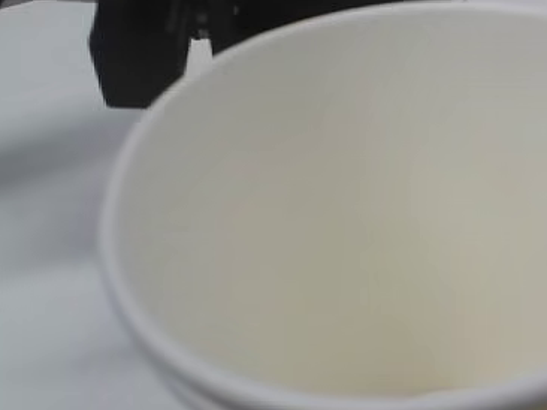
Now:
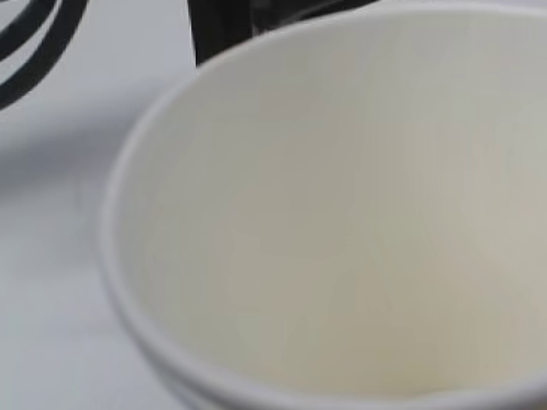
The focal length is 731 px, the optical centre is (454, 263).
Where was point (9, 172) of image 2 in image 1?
out of view
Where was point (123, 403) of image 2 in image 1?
[79, 405]
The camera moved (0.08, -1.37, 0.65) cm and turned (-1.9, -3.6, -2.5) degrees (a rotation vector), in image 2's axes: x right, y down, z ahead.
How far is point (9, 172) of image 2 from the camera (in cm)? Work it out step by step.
In image 1: out of view, so can't triangulate
Depth ≈ 37.7 cm
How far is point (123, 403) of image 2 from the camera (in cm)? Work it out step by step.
In image 1: (79, 405)
Lens distortion: small
With the camera's turn undone = (79, 405) rotated by (1.9, 3.6, 2.5) degrees = (132, 361)
Parallax in y = 361 − 403 = -42 px
Pixels from centre = 361 − 263 = 98 px
Depth = (focal length × move down − pixels from centre × move ahead) ÷ parallax = (731 × (-1.37) − 98 × 0.65) ÷ (-42) = (-1001.47 − 63.7) ÷ (-42) = -1065.17 ÷ (-42) = 25.4 cm
